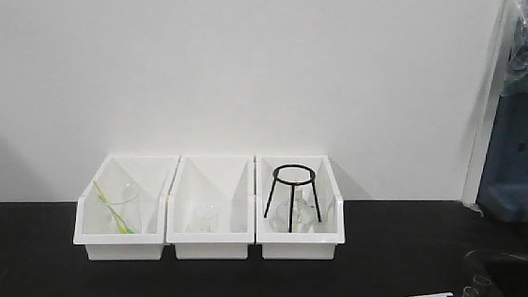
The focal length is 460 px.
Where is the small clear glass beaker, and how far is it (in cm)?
(206, 213), 97.0 cm
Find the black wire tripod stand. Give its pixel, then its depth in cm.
(310, 181), 98.8 cm
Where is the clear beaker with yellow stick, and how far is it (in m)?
(123, 208), 0.990 m
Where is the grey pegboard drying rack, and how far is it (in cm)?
(516, 183), 98.5 cm
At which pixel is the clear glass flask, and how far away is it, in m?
(304, 220), 0.920 m
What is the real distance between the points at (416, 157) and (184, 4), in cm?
57.4
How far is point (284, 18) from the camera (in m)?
0.875
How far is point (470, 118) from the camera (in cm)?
96.7
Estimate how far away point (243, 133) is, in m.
0.972
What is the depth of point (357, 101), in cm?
93.9
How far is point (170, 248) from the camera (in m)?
0.829
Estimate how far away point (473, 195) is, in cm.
101.7
